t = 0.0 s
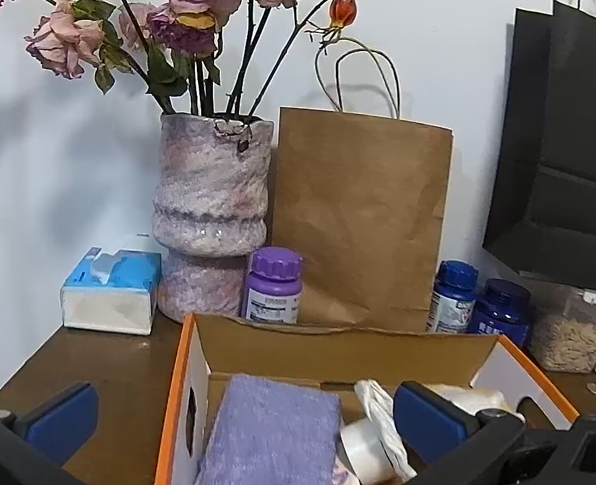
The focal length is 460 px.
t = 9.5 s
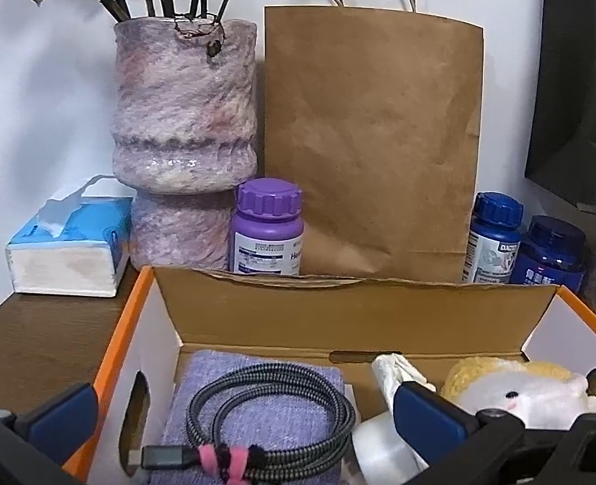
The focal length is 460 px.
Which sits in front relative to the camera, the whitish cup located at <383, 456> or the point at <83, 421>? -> The point at <83, 421>
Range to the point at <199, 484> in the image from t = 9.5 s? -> 0.185 m
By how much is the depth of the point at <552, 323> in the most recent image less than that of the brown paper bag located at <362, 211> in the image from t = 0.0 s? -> 0.184 m
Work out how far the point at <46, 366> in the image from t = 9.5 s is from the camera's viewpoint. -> 0.294 m
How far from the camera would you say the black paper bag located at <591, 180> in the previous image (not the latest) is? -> 0.466 m
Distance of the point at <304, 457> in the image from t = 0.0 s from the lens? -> 0.301 m
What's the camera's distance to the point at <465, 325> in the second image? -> 0.345 m
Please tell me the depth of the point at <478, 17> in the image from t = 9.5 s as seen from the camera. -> 0.417 m
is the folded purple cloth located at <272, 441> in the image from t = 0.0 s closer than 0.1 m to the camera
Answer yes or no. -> No
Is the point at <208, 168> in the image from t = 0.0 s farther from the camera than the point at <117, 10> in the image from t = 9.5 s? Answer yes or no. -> Yes
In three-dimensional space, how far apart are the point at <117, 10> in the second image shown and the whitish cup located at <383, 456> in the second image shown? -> 0.379 m
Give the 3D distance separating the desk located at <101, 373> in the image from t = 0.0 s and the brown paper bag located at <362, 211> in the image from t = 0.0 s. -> 0.328 m
